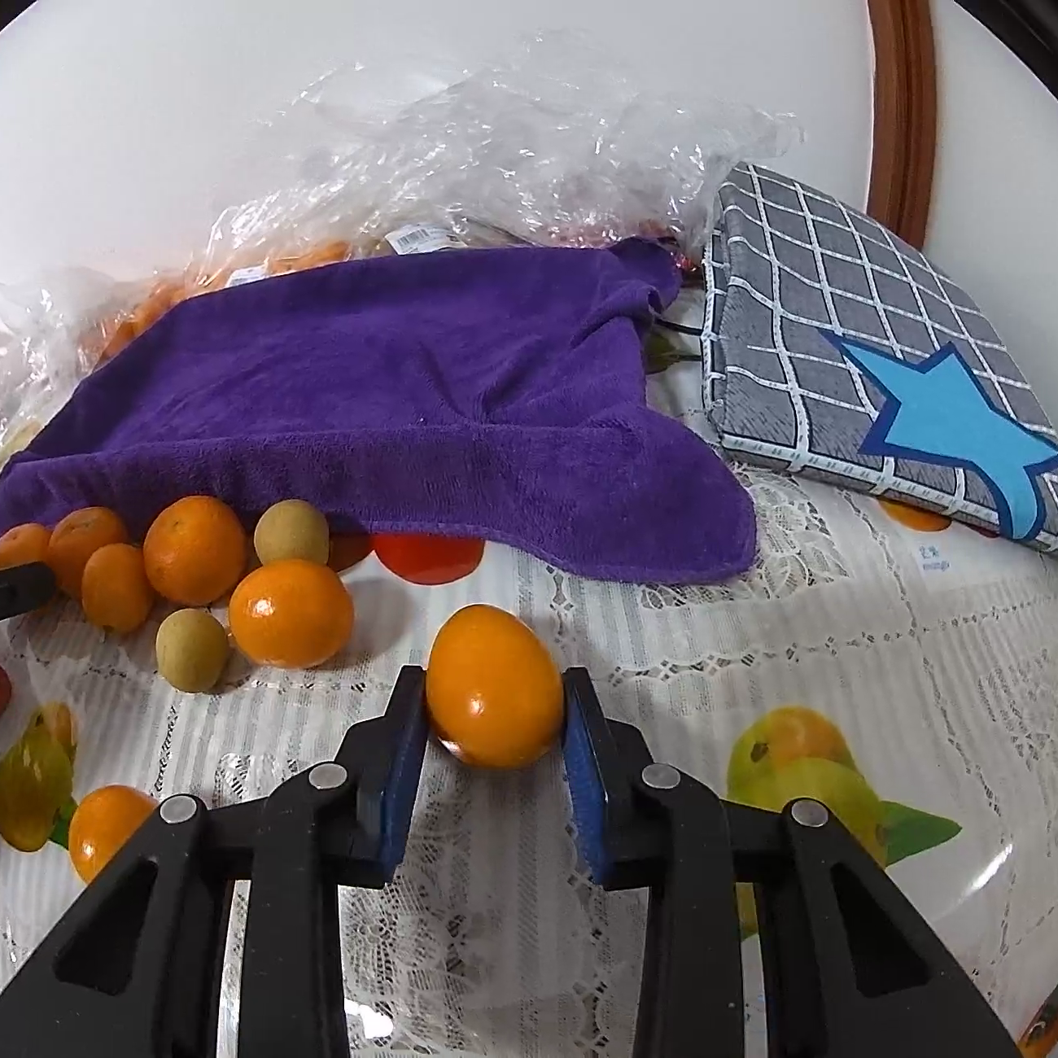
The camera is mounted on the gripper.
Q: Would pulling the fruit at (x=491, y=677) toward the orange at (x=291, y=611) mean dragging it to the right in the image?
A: No
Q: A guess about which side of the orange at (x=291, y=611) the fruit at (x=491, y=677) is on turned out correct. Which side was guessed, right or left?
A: Right
